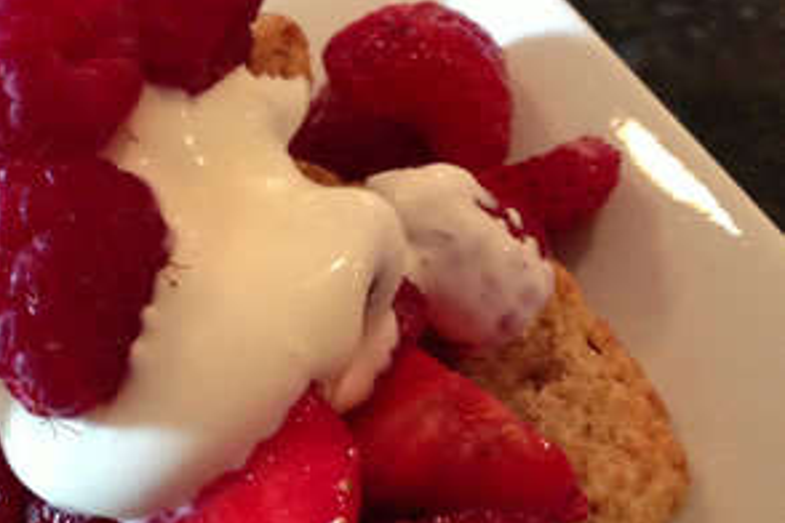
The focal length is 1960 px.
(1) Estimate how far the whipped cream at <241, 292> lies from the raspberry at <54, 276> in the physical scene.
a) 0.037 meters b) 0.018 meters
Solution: b
